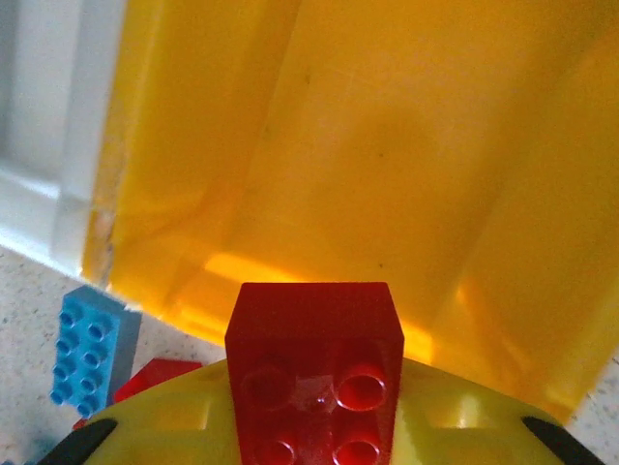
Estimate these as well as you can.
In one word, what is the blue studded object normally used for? Building
what is distance between the spot at pixel (251, 313) and the spot at pixel (408, 189)
Give it in cm. 9.3 centimeters
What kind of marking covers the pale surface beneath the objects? Small speckles
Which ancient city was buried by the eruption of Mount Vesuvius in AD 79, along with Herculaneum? Pompeii
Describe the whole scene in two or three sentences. A yellow gripper holds a red toy brick in front of a large, glossy yellow-orange container, with a white plastic container beside it at the upper left. On a pale speckled surface at the lower left lie a blue studded brick and a partly hidden red piece.
